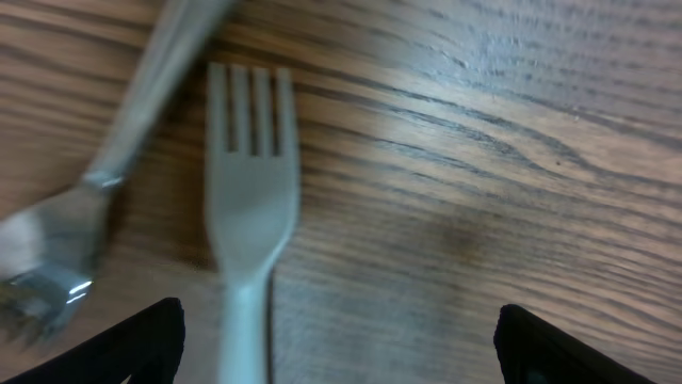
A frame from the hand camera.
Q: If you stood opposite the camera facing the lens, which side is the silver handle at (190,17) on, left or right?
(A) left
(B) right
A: B
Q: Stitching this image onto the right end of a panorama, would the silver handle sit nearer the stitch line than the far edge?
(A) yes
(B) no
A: A
